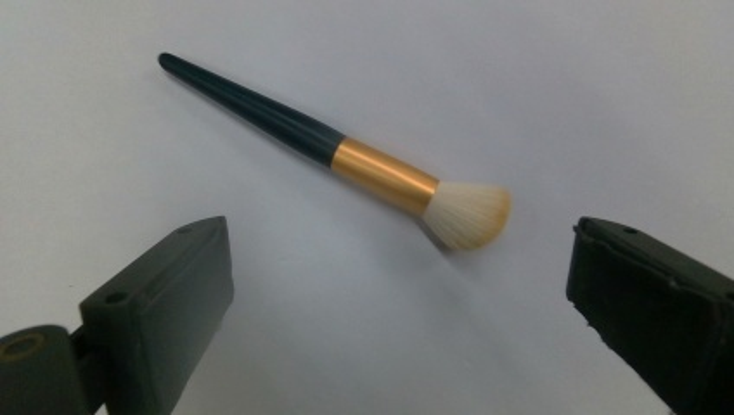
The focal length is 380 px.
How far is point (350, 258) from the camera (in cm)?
17.0
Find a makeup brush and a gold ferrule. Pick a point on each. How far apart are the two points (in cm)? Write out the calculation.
Makeup brush: pixel (463, 210), depth ≈ 15.1 cm
Gold ferrule: pixel (373, 168), depth ≈ 16.1 cm
Offset across the image ≈ 4.0 cm
Depth offset = 16.1 - 15.1 = 1.0 cm
Straight-line distance = √(offset across the image² + depth offset²) = √(4.0² + 1.0²) = 4.1 cm
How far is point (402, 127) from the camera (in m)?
0.181
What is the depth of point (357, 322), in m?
0.166
